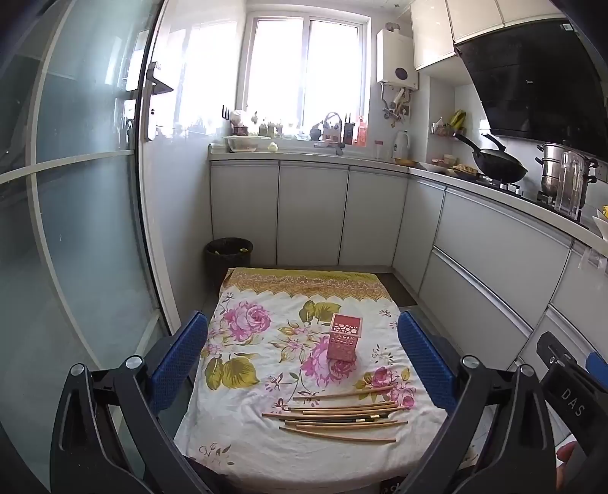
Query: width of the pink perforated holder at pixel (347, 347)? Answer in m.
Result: 0.07
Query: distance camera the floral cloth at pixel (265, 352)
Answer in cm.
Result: 57
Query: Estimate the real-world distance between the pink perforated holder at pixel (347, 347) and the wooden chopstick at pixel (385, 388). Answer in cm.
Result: 14
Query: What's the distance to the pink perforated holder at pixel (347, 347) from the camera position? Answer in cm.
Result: 53
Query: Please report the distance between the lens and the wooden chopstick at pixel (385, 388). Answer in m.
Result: 0.46
